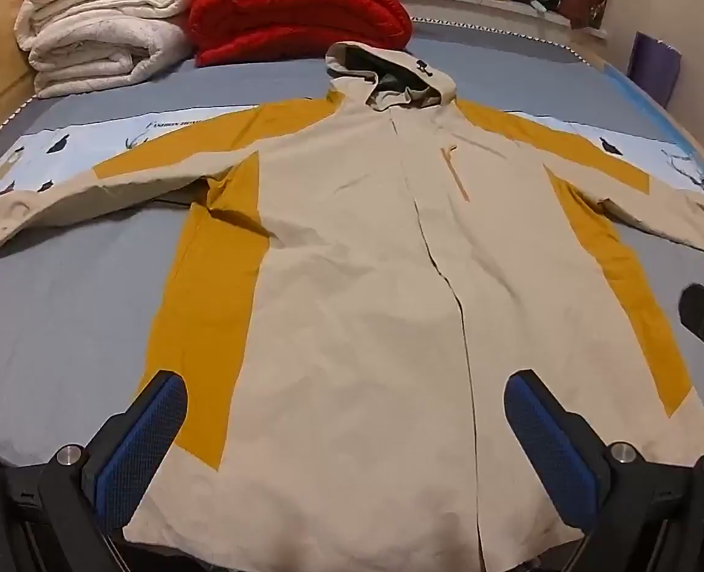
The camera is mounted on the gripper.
Which one's further back, the surface at (x=379, y=419) or the surface at (x=195, y=315)? Answer in a sentence. -> The surface at (x=195, y=315) is further.
Which one's further back, the surface at (x=583, y=250) or the surface at (x=263, y=516)? Answer in a sentence. -> The surface at (x=583, y=250) is further.
Which one's further back, the surface at (x=527, y=346) or the surface at (x=492, y=523)? Answer in a sentence. -> The surface at (x=527, y=346) is further.
i need the depth for the surface at (x=326, y=258)
A rough figure will do. Tell me briefly. -> Depth: 41cm.
Not the pixel distance, the real one: how far is the surface at (x=583, y=250) from the surface at (x=379, y=419)? A rough figure will do. Tell me briefly. -> ~36cm
Say how far the surface at (x=492, y=523) is from the surface at (x=527, y=346). A rough figure will do. Tell me briefly. -> Just about 18cm.
